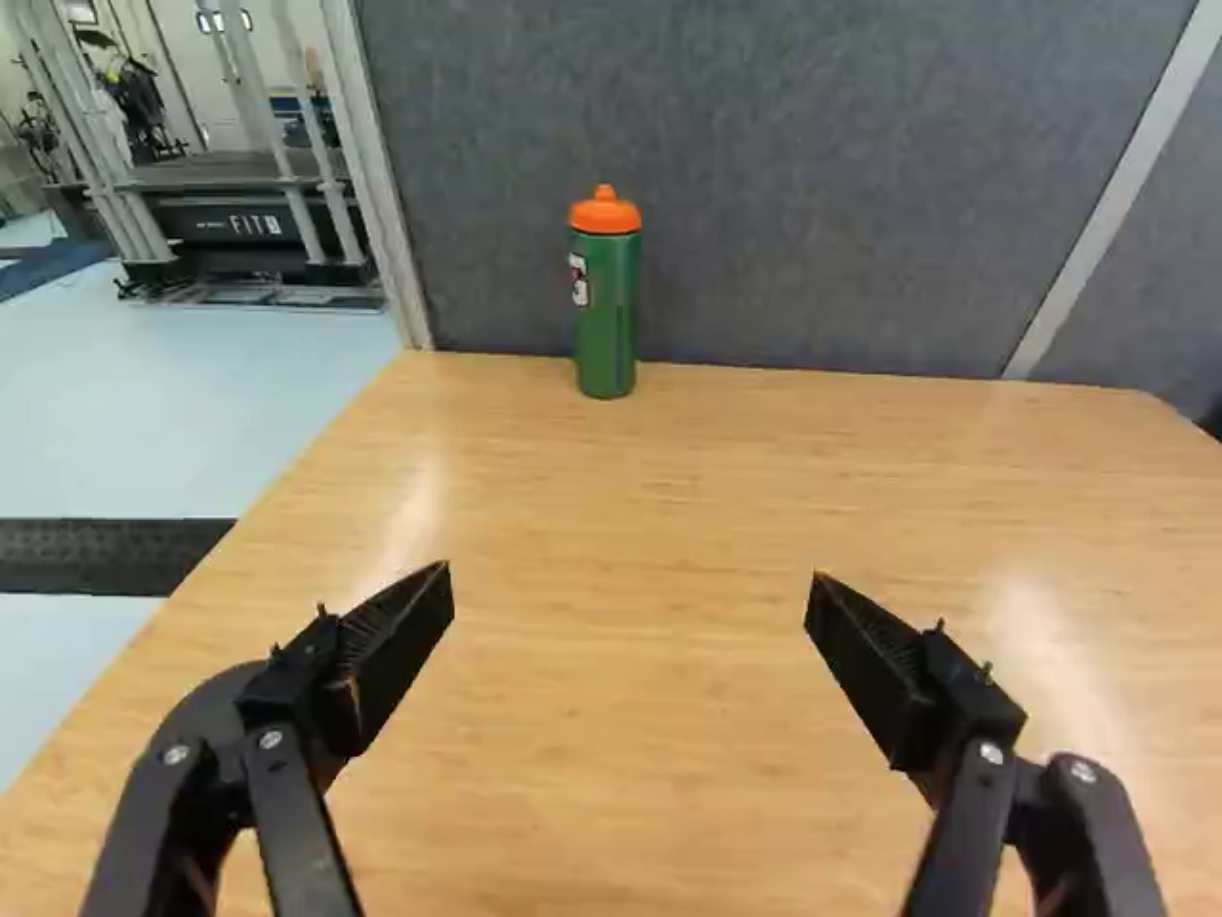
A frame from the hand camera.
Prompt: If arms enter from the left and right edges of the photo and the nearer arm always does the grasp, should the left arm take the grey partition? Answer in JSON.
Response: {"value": "no"}

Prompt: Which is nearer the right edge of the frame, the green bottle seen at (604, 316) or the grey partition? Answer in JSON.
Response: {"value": "the grey partition"}

